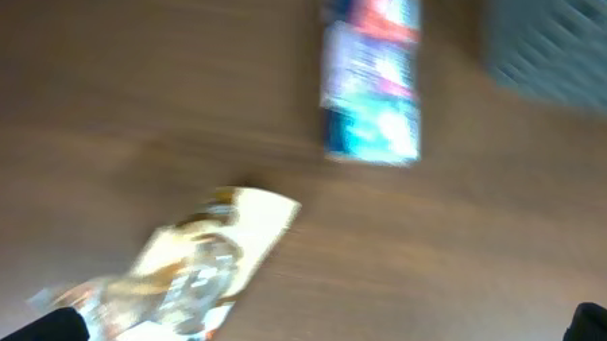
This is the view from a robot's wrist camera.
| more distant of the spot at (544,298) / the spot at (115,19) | spot at (115,19) |
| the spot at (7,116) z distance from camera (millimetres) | 456 |
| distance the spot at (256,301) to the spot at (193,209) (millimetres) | 104 |
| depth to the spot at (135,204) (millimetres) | 435 |
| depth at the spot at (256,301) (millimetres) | 413 |
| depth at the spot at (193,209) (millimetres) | 392 |
